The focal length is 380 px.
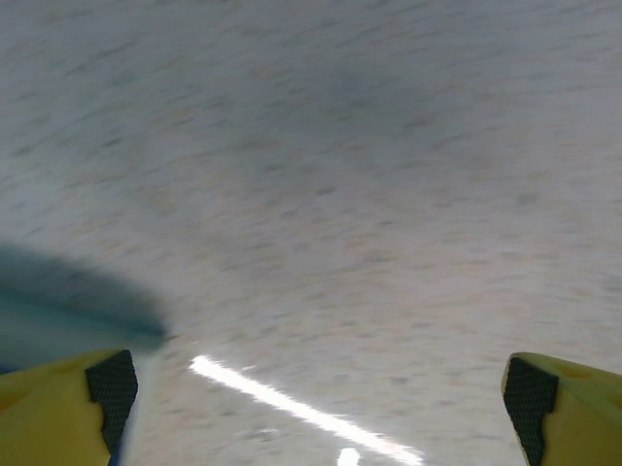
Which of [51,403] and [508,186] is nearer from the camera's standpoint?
[51,403]

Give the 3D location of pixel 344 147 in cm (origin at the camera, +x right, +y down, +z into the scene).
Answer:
(1.5, -3.7, 16.5)

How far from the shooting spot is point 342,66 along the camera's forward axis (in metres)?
0.16

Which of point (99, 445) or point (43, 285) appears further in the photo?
point (43, 285)

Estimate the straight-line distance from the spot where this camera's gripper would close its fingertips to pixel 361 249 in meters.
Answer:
0.09

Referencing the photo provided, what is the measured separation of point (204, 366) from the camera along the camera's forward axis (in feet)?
0.56

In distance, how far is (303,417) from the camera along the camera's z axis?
0.581ft

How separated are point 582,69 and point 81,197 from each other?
229mm

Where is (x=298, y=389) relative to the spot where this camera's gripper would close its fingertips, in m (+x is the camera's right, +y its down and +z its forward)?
(-0.007, 0.039, 0.082)

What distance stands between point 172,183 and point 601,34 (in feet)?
0.66

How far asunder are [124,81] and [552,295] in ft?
0.71

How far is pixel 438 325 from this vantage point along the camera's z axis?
0.18 metres

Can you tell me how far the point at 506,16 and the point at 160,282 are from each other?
0.19 m

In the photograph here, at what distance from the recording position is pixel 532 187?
0.573 ft

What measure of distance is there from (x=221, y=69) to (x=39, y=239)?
0.344 feet

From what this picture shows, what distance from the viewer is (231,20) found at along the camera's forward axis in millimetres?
155

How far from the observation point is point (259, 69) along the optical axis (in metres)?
0.16

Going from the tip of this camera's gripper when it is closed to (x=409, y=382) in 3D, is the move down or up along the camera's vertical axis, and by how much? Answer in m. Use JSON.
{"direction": "down", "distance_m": 0.037}

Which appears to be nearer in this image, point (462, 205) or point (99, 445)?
point (99, 445)

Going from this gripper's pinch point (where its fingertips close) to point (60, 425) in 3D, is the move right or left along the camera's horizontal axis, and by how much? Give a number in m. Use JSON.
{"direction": "left", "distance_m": 0.048}

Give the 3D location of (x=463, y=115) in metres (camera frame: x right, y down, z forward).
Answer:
(0.068, -0.053, 0.168)

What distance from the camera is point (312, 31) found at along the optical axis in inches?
6.24

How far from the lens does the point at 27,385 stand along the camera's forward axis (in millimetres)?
72

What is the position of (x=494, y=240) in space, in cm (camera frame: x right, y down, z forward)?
(8.6, 0.4, 17.6)

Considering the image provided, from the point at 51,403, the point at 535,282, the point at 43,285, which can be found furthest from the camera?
the point at 535,282

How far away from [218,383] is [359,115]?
0.446 ft

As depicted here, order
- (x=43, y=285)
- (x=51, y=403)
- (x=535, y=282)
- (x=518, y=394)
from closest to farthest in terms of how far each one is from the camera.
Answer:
1. (x=51, y=403)
2. (x=518, y=394)
3. (x=43, y=285)
4. (x=535, y=282)
